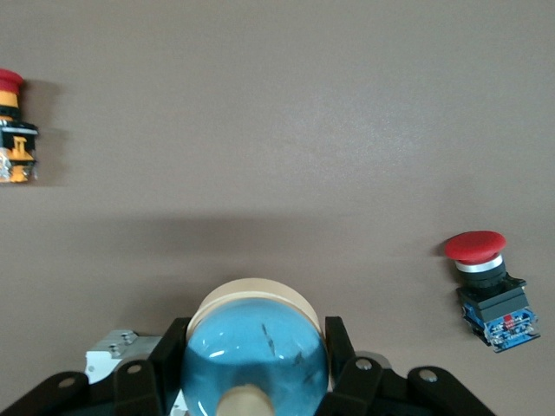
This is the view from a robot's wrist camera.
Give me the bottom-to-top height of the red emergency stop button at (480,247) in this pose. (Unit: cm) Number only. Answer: 3.3
